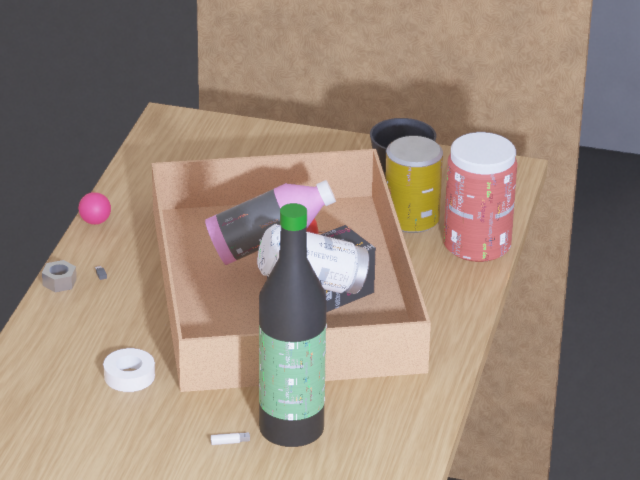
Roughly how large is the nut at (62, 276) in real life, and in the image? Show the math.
True size ~ 4.3 cm
Edge pixels: (42, 276), (76, 276)
Size in the image = 76 - 42 = 34 px
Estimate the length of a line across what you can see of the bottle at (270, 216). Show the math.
True size ~ 16.1 cm
Edge pixels: (213, 243), (330, 190)
Size in the image = sqrt((330 - 213)**2 + (243 - 190)**2) = 128 px
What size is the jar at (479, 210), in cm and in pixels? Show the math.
True size ~ 16.6 cm
Edge pixels: (477, 261), (483, 133)
Size in the image = sqrt((483 - 477)**2 + (261 - 133)**2) = 128 px
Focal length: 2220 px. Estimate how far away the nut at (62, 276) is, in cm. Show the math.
Depth = focal length * true size / size in the image = 2220 * 4.3 / 34 = 280.8 cm
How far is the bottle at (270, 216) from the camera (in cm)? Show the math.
Depth = focal length * true size / size in the image = 2220 * 16.1 / 128 = 279.2 cm
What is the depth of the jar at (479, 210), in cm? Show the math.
Depth = focal length * true size / size in the image = 2220 * 16.6 / 128 = 287.9 cm
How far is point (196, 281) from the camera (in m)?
2.834
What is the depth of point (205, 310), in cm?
278.1
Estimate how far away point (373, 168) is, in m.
2.977
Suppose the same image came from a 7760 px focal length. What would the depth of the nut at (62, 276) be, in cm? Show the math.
Depth = focal length * true size / size in the image = 7760 * 4.3 / 34 = 981.4 cm
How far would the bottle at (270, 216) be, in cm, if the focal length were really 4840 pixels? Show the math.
Depth = focal length * true size / size in the image = 4840 * 16.1 / 128 = 608.8 cm
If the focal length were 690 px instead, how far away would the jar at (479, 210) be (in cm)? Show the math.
Depth = focal length * true size / size in the image = 690 * 16.6 / 128 = 89.5 cm
